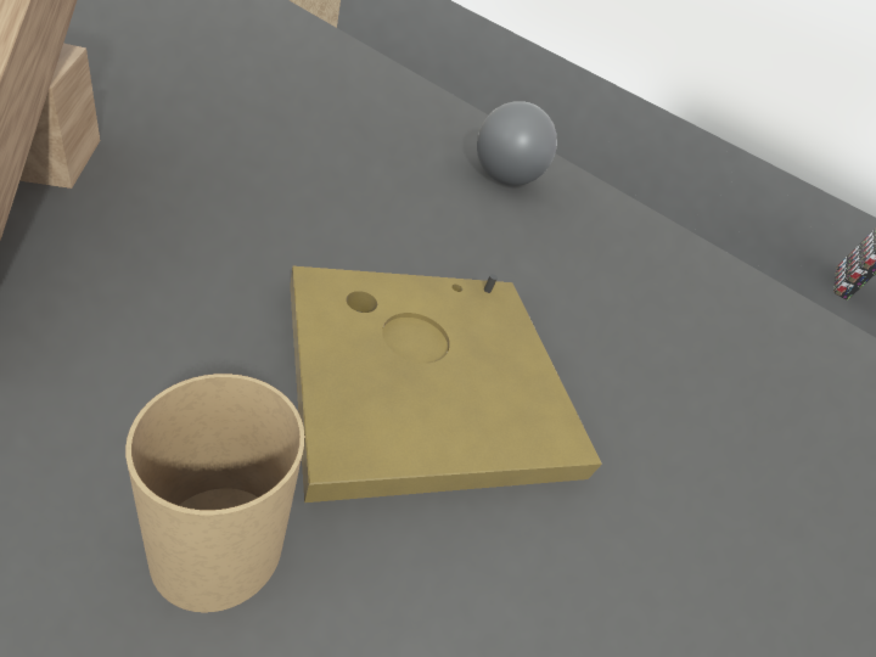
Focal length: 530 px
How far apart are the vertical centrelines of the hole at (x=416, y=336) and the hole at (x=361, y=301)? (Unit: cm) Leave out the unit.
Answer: 3.6
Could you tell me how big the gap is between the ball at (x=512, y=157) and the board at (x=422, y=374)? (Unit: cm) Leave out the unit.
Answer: 14.1
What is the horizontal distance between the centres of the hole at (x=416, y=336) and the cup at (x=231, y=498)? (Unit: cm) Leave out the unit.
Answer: 13.2
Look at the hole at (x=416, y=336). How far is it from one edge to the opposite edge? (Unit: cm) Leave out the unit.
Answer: 3.7
